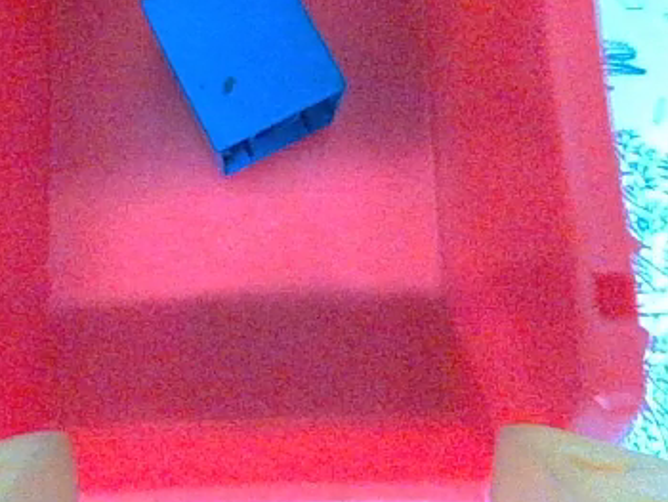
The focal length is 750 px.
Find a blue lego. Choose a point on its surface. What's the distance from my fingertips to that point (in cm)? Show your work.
Where the fingertips would meet: pixel (286, 466), depth: about 9.3 cm
Blue lego: pixel (243, 79), depth: about 16.0 cm
Forward = object depth - fingertip depth = 16.0 - 9.3 = 6.7 cm
Right of the fingertips: about -0.8 cm
Down from the fingertips: about -5.8 cm
Distance = sqrt(forward^2 + right^2 + down^2) = sqrt(6.7^2 + (-0.8)^2 + (-5.8)^2) = 8.9 cm
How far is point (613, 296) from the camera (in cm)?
11.4
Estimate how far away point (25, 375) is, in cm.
16.1
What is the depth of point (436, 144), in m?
0.189
